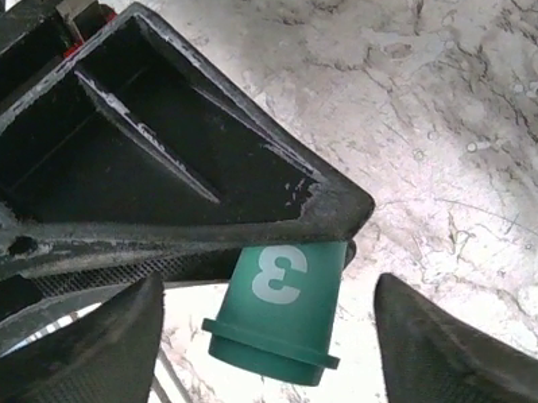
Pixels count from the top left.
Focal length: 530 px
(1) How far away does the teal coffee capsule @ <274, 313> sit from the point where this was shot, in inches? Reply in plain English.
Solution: The depth of the teal coffee capsule @ <274, 313> is 5.0 inches.
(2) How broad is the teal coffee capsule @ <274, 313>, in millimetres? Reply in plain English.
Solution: The span of the teal coffee capsule @ <274, 313> from edge to edge is 28 millimetres.
